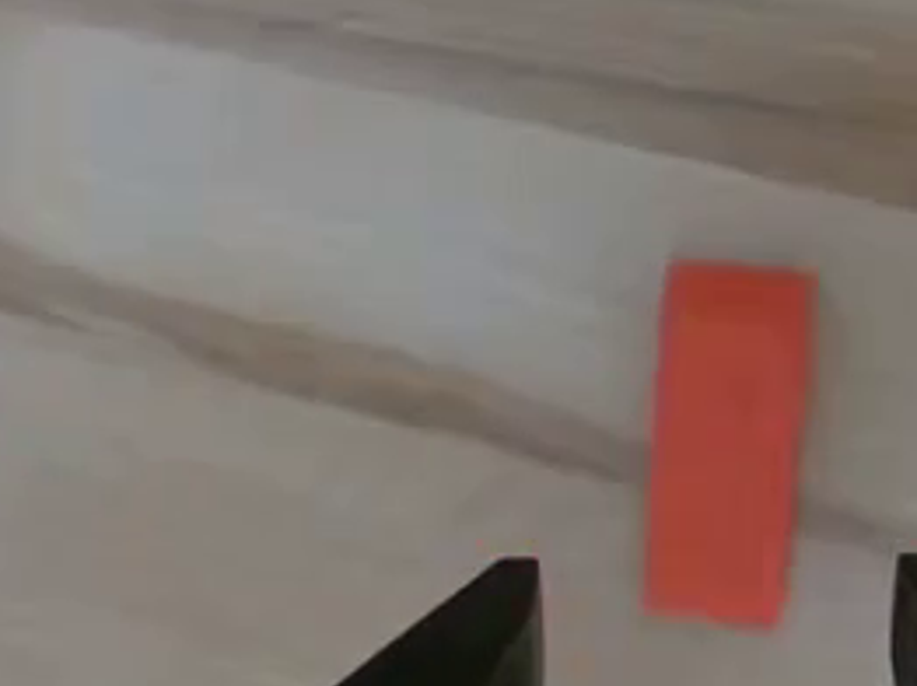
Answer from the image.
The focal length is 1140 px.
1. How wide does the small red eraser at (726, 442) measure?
2.0 cm
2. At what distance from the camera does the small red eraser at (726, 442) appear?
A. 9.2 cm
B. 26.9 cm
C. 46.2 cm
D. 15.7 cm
D.
